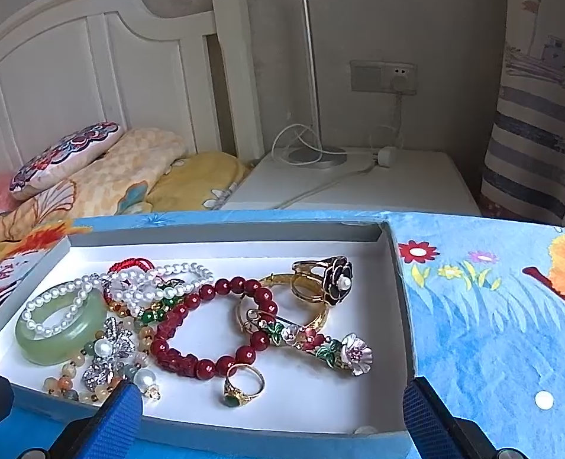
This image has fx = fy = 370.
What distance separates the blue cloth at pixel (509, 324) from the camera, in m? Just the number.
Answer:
0.201
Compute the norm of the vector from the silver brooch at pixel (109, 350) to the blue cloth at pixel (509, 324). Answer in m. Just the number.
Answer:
0.255
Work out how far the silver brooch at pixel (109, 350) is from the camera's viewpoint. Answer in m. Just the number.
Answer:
0.192
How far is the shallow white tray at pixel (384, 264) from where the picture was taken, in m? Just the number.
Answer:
0.243
